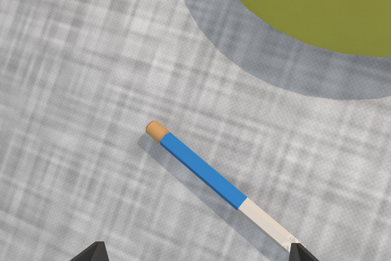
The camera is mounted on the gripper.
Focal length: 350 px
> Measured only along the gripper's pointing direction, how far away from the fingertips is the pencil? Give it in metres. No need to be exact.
Roughly 0.03 m.
